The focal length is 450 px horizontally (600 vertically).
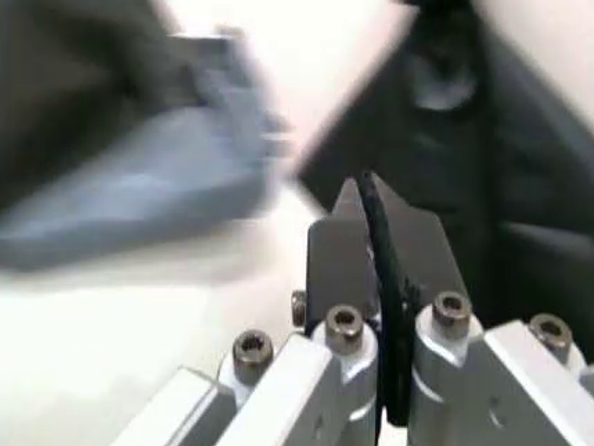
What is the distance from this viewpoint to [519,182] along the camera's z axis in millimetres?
297

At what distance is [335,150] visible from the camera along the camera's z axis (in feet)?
1.313

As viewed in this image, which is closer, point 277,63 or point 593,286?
point 593,286

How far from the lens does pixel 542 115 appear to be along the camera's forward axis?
0.281 metres

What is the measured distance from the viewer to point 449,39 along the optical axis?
343 mm

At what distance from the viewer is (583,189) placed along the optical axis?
0.255 meters

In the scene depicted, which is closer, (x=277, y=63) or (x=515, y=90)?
(x=515, y=90)

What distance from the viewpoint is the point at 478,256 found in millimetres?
343

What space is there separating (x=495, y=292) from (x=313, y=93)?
23.5 centimetres

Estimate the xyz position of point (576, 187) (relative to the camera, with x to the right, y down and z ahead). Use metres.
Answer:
(0.167, -0.016, 0.258)

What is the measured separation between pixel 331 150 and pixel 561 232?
0.641 feet

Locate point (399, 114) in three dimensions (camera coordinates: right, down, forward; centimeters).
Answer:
(8.7, -7.0, 37.7)

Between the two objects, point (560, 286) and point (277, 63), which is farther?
point (277, 63)

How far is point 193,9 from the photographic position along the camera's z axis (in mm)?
599

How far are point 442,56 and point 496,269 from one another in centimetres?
13.1

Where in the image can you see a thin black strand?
(392, 304)

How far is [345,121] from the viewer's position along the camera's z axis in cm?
39.4

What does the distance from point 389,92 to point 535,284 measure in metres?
0.165
